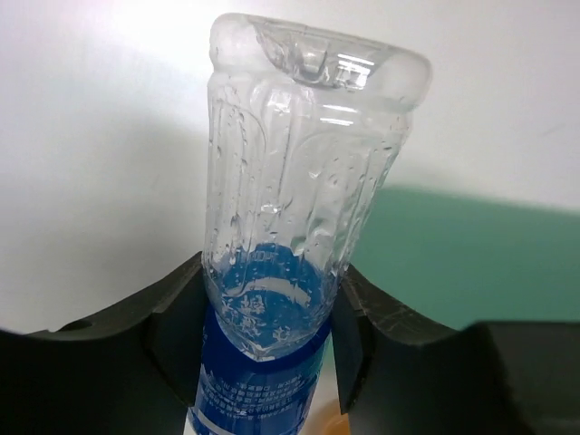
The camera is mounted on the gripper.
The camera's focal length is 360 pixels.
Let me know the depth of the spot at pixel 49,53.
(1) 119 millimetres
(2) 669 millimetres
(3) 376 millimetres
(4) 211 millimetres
(4) 211 millimetres
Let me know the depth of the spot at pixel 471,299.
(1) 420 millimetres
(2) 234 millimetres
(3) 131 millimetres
(1) 420 millimetres
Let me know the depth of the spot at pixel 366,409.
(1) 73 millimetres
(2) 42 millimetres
(1) 73 millimetres
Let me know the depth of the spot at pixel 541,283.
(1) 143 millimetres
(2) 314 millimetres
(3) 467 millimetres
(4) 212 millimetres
(3) 467 millimetres
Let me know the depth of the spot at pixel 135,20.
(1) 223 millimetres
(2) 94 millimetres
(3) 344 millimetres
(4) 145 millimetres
(1) 223 millimetres
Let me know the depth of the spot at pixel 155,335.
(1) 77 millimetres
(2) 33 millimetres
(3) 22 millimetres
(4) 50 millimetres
(1) 77 millimetres
